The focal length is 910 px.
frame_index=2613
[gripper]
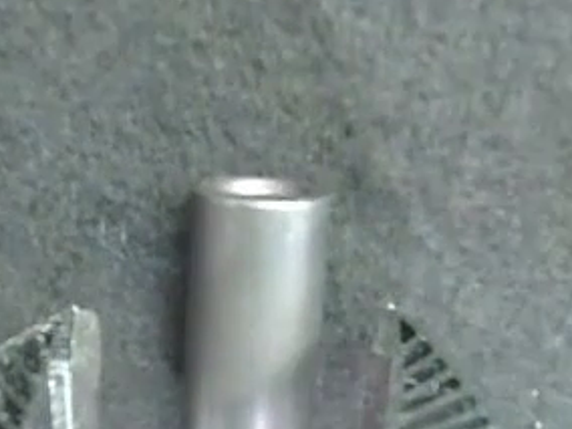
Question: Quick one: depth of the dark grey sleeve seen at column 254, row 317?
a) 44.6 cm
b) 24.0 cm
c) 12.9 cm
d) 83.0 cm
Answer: c) 12.9 cm

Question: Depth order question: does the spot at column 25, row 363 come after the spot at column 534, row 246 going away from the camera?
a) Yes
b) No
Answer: b) No

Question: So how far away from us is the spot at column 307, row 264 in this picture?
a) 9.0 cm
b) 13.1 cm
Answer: b) 13.1 cm

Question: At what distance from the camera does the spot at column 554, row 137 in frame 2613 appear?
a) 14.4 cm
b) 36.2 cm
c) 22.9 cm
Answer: a) 14.4 cm

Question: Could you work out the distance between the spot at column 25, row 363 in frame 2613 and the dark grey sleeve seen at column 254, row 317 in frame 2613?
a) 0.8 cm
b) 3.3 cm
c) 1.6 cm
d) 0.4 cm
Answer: b) 3.3 cm

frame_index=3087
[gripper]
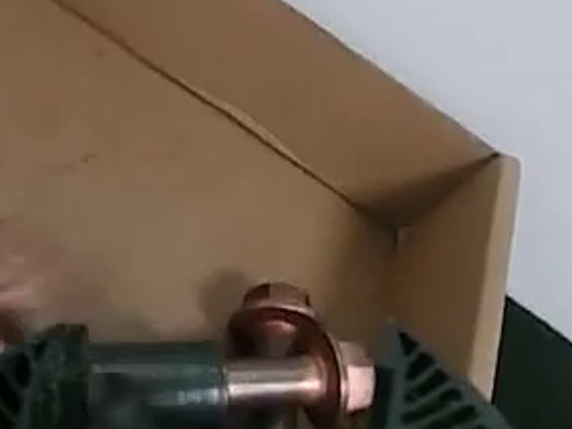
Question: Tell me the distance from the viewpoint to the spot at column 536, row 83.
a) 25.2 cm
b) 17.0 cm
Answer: a) 25.2 cm

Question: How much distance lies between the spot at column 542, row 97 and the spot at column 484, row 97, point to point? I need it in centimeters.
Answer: 1.4 cm

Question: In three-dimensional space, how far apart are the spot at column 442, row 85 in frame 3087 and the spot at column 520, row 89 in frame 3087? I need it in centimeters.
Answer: 2.0 cm

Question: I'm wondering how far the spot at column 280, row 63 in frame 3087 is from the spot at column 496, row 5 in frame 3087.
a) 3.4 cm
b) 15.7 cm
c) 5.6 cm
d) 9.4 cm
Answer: c) 5.6 cm

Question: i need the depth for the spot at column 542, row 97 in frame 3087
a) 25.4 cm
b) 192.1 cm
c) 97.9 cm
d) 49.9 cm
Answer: a) 25.4 cm

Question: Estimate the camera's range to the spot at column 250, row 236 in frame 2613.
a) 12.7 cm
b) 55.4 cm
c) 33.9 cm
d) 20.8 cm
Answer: a) 12.7 cm

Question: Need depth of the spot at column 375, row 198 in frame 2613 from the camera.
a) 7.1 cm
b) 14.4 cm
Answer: b) 14.4 cm

